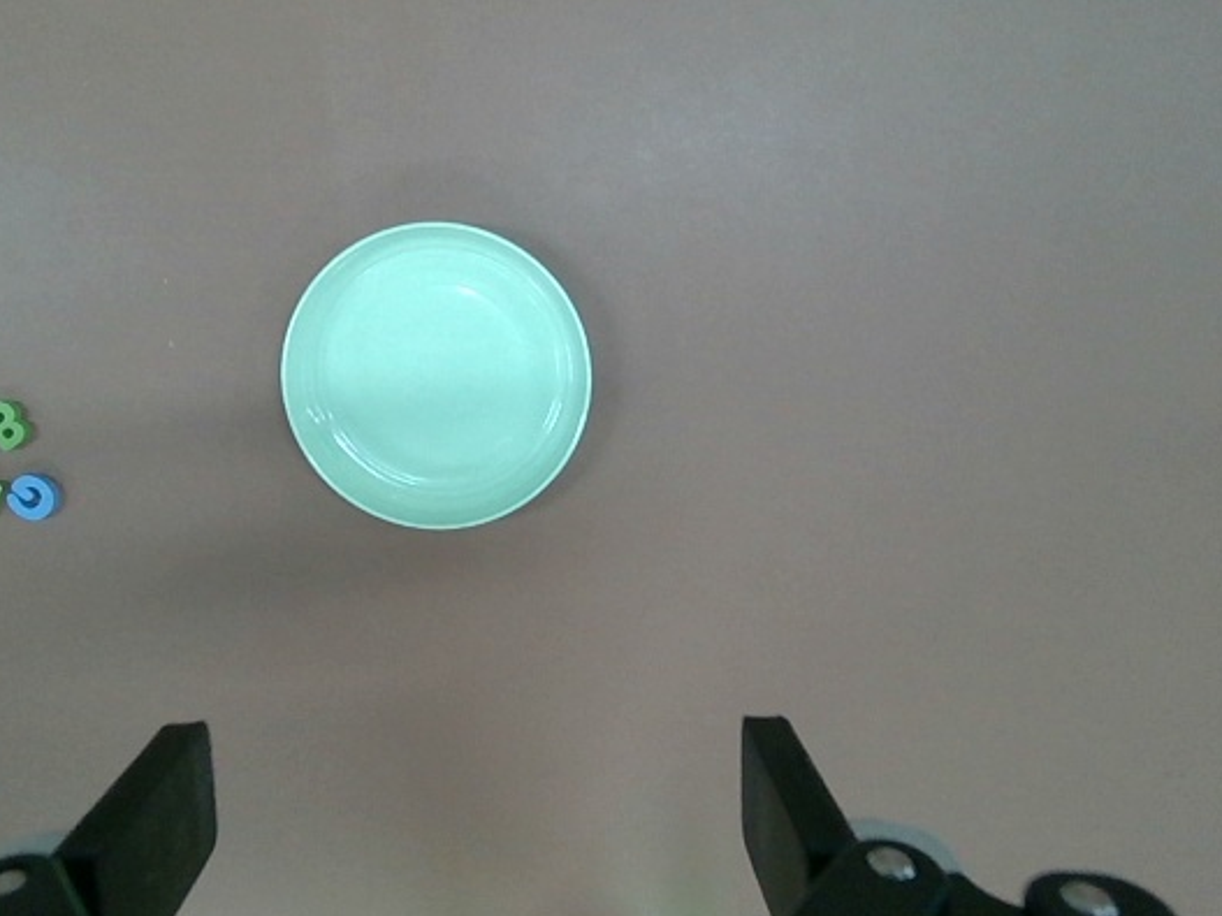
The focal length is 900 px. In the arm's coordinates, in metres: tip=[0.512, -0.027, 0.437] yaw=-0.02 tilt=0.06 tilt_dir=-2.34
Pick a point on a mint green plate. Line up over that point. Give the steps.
Mint green plate: pixel (434, 372)
Where the gripper would land: (542, 393)
Offset right in the image ≈ -0.071 m
Offset up in the image ≈ 0.015 m
Image right, in the arm's axes = (cos(yaw), sin(yaw)) = (cos(-0.02), sin(-0.02)) = (1.000, -0.020)
Image up, in the arm's axes = (-sin(yaw), cos(yaw)) = (0.020, 1.000)
Move = offset right × image right + offset up × image up = -0.071 × (1.000, -0.020) + 0.015 × (0.020, 1.000) = (-0.071, 0.016) m
Target = tip + move = (0.512, -0.027) + (-0.071, 0.016) = (0.441, -0.011) m
Length of the move = √((-0.071)² + 0.016²) = 0.073 m
Lined up before the move (within 0.02 m)? 0.073 ≥ 0.02, so no
